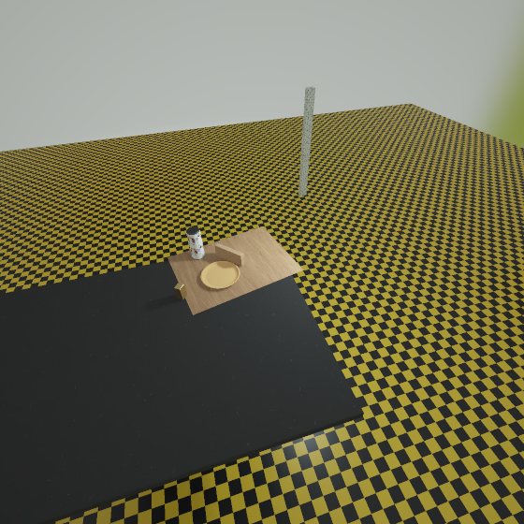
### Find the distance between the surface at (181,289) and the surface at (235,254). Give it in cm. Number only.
25.1

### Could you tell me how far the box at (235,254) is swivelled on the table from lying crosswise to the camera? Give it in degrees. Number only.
32

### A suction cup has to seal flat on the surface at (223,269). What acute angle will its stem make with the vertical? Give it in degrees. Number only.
2

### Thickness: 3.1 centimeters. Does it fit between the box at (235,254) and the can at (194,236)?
Yes.

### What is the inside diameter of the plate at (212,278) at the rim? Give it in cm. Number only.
14.1

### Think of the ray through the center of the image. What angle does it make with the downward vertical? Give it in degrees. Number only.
48

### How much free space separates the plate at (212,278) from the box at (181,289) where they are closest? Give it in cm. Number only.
7.0

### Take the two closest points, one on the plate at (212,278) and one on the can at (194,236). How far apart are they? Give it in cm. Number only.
5.9

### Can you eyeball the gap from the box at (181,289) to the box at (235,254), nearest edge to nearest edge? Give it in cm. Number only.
22.2

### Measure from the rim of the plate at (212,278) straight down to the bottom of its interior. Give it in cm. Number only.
0.9

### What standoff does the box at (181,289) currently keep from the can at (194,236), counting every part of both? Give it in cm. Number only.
17.9

